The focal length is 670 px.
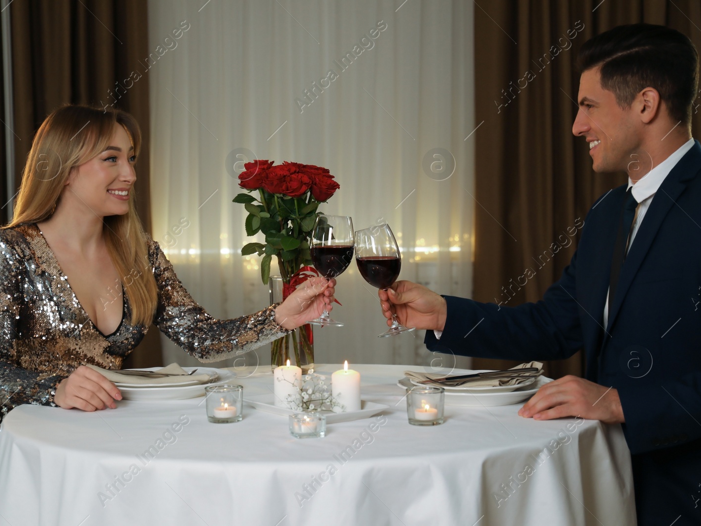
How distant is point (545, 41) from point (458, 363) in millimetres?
1985

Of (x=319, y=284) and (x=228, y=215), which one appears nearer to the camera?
(x=319, y=284)

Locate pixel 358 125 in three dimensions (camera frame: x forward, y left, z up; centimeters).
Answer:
(403, -5, 83)

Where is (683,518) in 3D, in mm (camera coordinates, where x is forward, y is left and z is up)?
(1492, -734, -565)

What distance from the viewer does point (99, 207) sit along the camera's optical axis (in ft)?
6.81

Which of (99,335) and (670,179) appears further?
(99,335)

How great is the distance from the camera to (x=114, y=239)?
217 cm

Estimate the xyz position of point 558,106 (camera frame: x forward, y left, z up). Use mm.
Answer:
(3986, -1233, 924)

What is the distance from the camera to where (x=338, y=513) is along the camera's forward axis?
1.03 m

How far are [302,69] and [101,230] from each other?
220cm

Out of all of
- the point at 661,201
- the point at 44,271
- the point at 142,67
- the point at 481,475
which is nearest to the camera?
the point at 481,475

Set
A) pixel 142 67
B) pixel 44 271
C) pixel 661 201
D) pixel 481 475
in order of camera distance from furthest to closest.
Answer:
1. pixel 142 67
2. pixel 44 271
3. pixel 661 201
4. pixel 481 475

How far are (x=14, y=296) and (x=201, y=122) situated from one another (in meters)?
2.37

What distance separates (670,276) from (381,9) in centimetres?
299

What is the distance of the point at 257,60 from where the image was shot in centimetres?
402

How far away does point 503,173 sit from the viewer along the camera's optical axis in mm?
3993

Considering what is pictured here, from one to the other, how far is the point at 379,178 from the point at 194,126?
3.76 ft

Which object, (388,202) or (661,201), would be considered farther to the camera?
(388,202)

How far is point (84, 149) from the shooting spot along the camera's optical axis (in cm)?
205

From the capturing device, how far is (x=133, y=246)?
7.05 ft

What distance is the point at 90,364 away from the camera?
191 centimetres

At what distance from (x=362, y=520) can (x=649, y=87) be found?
50.6 inches

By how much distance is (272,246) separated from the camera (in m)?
1.81
